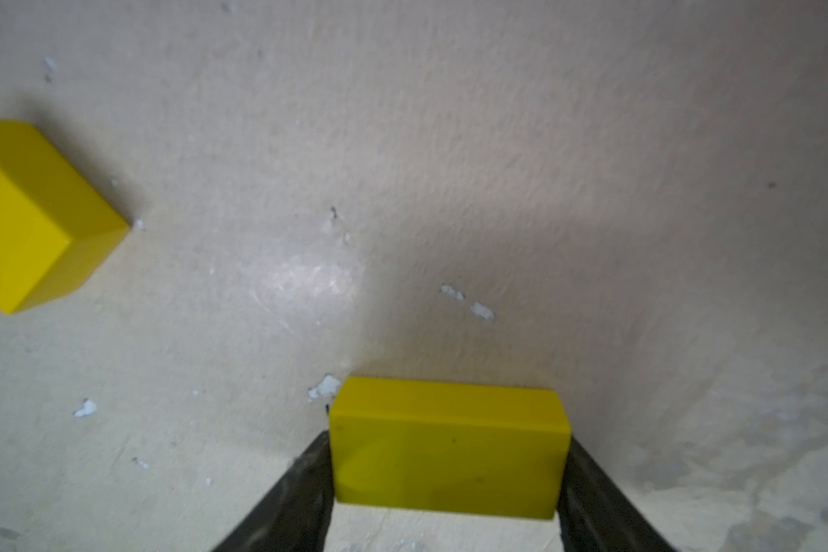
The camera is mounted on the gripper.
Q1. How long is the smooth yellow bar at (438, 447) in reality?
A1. about 60 millimetres

